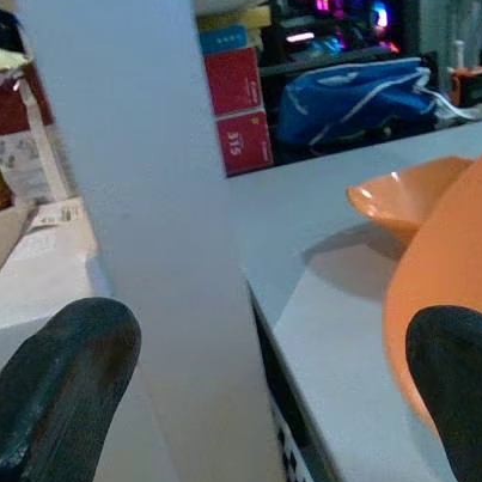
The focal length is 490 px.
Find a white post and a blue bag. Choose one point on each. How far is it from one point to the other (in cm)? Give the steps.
White post: pixel (117, 53), depth ≈ 28.2 cm
Blue bag: pixel (333, 103), depth ≈ 94.7 cm
Gap across the image ≈ 33.6 cm
Depth gap = 94.7 − 28.2 = 66.5 cm
Straight-line distance = √(gap across the image² + depth gap²) = √(33.6² + 66.5²) = 74.5 cm
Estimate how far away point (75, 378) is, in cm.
7.3
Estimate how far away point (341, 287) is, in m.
0.47
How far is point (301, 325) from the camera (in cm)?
42.4
